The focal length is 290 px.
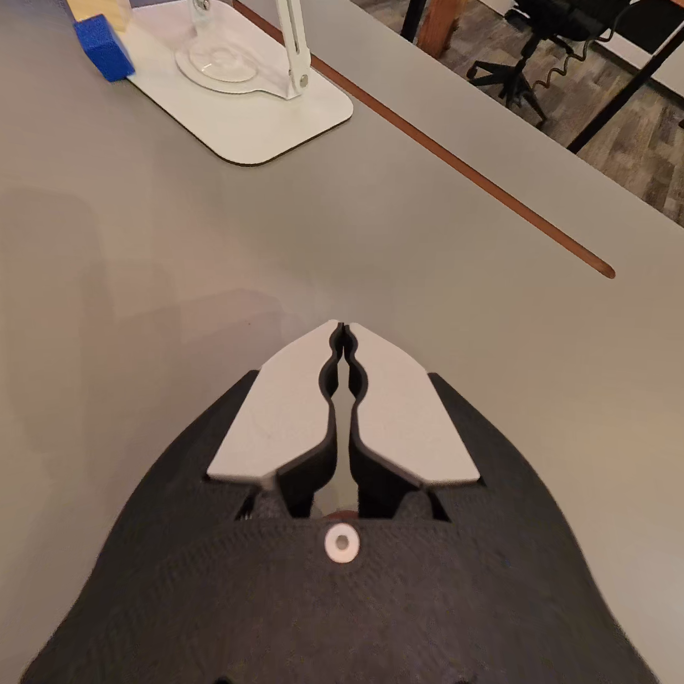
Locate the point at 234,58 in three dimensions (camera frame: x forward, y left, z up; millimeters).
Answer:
(279, 104, 276)

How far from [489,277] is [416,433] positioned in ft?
0.75

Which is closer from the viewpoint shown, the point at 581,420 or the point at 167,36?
the point at 581,420

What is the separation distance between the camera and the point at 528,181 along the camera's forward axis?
32.7 cm

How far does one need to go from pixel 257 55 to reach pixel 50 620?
446 mm

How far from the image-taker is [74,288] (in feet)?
0.58

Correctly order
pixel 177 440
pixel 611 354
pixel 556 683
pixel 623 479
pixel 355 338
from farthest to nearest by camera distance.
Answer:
pixel 611 354, pixel 623 479, pixel 355 338, pixel 177 440, pixel 556 683

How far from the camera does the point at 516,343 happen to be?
0.767 ft

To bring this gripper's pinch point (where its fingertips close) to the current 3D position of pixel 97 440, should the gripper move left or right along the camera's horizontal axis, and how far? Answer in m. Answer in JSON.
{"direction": "left", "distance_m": 0.128}

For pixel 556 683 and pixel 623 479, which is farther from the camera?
pixel 623 479

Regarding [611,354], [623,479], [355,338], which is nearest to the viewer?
[355,338]

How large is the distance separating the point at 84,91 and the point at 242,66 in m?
0.14

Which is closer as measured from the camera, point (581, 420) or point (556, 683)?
point (556, 683)

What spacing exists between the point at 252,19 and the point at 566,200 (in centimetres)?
41.9

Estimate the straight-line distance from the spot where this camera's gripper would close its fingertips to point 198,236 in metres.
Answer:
0.14

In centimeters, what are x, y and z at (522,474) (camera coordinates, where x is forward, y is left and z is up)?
(6.6, -4.1, -3.0)

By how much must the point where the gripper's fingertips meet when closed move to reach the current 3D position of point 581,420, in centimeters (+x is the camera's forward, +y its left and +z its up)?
(7.3, -18.2, -6.7)

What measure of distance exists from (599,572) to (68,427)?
0.32 m

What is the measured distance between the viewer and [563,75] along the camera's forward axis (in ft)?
7.72

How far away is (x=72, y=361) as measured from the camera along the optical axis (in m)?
0.16

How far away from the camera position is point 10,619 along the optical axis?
120mm

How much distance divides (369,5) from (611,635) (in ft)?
11.00

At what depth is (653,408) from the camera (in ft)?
0.78

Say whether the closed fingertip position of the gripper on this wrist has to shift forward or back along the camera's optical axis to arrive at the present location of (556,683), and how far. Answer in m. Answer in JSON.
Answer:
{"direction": "back", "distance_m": 0.108}

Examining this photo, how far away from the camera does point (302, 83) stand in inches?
10.77

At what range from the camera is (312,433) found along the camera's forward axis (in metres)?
0.07

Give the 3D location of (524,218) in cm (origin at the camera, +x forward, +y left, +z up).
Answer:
(30.0, -19.1, 12.9)
